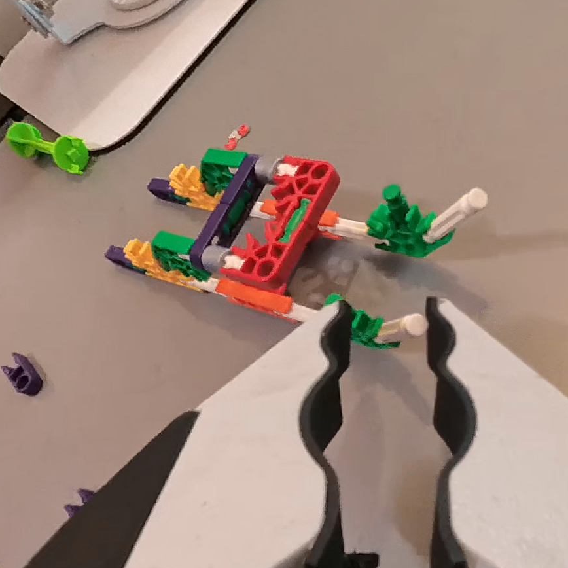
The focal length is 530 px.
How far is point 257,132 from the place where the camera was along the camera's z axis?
27.5 centimetres

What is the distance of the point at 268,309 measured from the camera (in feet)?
0.657

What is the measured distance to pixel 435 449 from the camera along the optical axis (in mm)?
157

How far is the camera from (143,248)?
23.6 centimetres

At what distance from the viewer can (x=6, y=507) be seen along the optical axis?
0.236 meters

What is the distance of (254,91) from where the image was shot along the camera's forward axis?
291mm

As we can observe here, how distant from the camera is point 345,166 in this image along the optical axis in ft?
0.775
